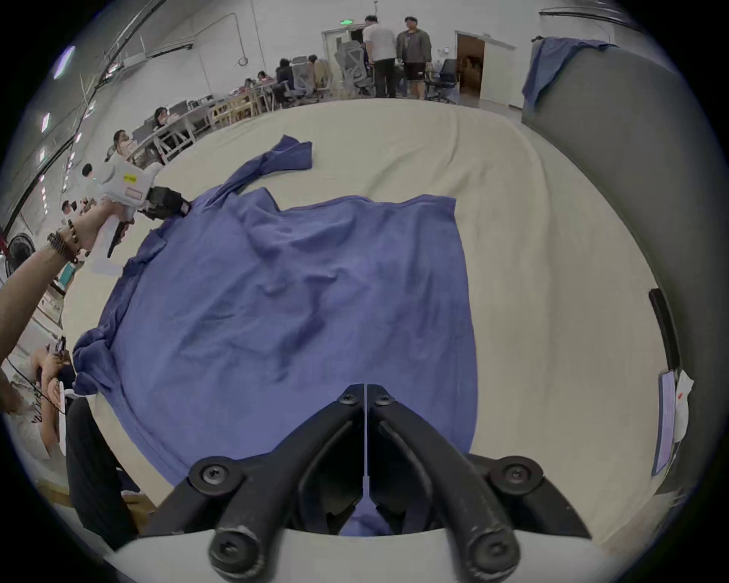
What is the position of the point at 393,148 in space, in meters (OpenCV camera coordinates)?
(0.058, -0.282, 0.365)

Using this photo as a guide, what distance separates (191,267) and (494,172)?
0.519 metres

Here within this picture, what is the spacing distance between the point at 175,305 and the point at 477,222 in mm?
403

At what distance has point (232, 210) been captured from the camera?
0.966ft

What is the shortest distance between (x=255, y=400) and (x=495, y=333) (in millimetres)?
218

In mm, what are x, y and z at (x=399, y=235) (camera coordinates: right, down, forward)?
(38, -61, 229)

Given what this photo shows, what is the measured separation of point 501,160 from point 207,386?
1.984 feet

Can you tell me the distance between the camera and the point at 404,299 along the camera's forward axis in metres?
0.189

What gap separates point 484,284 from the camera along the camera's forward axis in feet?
0.623

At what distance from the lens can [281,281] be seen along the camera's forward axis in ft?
0.691

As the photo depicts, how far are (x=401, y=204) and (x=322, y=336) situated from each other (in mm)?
189

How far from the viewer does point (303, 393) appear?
16.1 centimetres

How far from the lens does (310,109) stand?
737 millimetres

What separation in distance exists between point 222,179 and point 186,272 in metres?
0.292

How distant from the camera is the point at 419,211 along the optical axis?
0.817 feet

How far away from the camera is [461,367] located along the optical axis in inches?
6.10

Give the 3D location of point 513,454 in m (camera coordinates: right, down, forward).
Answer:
(0.116, 0.127, 0.108)

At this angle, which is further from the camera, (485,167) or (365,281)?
(485,167)

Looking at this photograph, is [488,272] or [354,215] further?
[354,215]

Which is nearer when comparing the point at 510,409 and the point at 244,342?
the point at 510,409

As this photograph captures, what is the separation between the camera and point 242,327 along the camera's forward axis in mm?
191

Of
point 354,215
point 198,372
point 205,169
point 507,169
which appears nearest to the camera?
point 198,372

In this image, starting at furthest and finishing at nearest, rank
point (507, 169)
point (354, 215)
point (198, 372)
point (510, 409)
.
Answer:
point (507, 169) > point (354, 215) > point (198, 372) > point (510, 409)
